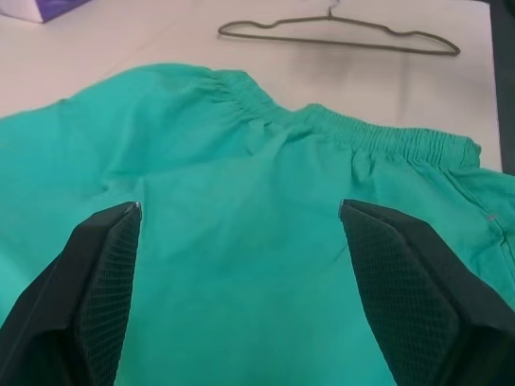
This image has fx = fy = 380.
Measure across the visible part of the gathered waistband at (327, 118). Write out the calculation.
True size: about 19.7 cm
Endpoints: (225, 88), (479, 163)
Size in the image = sqrt((479 - 225)^2 + (163 - 88)^2) = 265 px
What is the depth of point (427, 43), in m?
0.425
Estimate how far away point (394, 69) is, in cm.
38.3
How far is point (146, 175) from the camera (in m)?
0.262
